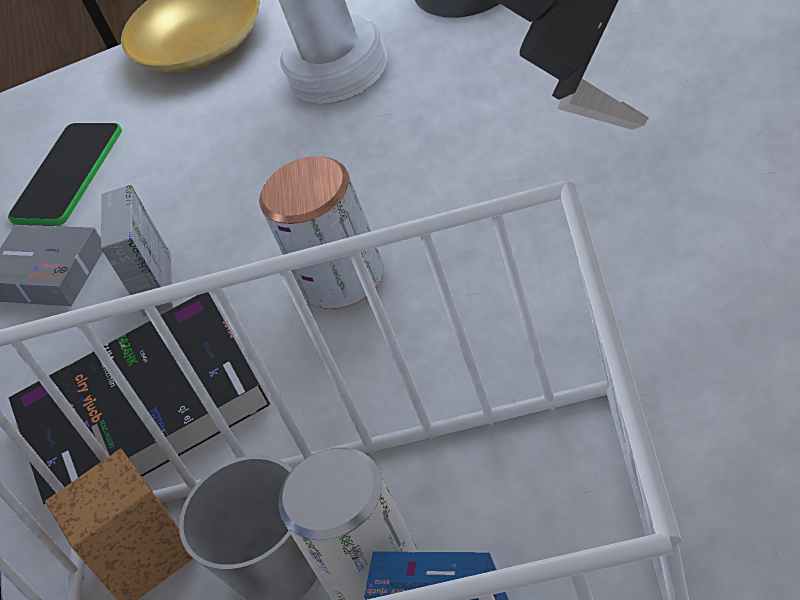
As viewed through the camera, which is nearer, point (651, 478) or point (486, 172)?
point (651, 478)

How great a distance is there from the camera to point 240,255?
1107mm

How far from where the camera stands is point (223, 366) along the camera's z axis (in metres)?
0.984

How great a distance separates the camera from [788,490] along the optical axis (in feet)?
2.673

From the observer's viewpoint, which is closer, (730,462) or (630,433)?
(630,433)

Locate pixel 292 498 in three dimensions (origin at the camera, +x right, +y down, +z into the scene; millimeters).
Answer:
(-66, 121, 762)

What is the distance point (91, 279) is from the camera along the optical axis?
1139 mm

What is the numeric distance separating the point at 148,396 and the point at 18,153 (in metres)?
0.442

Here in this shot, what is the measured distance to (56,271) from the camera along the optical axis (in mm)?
1116

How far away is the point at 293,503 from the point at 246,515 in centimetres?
12.9

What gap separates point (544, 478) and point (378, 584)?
179 mm

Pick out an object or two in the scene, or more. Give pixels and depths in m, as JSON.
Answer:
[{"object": "cup", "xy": [245, 530], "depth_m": 0.882}]

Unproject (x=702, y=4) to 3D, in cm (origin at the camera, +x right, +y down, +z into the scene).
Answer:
(28.4, -27.7, 117.1)

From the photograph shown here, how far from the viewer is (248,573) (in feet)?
2.630

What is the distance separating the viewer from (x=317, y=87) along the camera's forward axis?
1.202 metres

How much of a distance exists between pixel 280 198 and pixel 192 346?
0.143 m

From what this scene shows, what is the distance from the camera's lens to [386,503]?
0.762 metres

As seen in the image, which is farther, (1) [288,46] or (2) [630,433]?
(1) [288,46]
